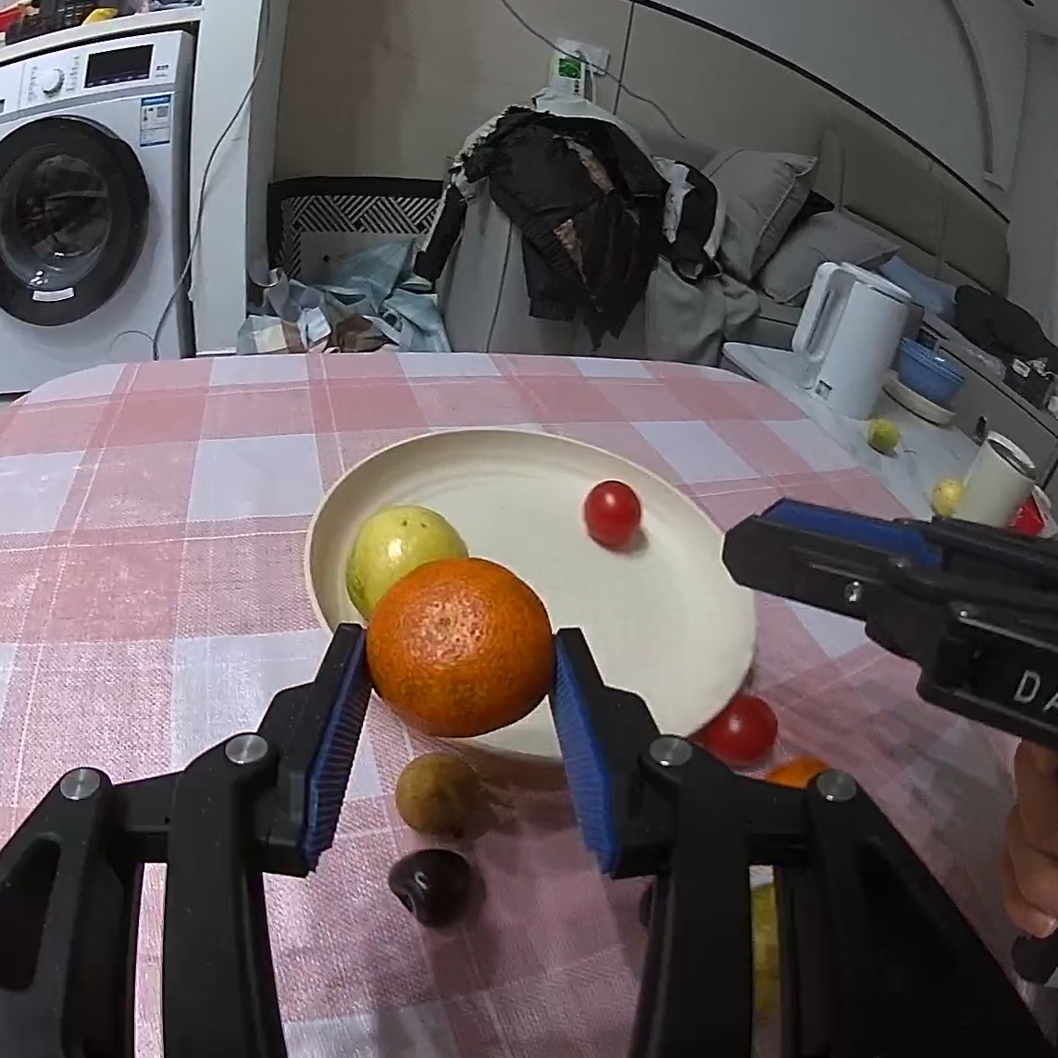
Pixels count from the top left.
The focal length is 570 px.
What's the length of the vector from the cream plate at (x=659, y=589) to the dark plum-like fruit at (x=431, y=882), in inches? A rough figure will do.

8 in

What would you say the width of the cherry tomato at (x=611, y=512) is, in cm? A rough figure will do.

3 cm

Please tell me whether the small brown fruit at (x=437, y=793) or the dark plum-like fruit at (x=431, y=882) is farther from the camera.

the small brown fruit

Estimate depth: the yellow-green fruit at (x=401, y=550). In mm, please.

240 mm

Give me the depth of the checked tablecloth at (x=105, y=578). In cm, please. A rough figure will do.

26 cm

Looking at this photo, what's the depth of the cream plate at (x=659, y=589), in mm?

312 mm

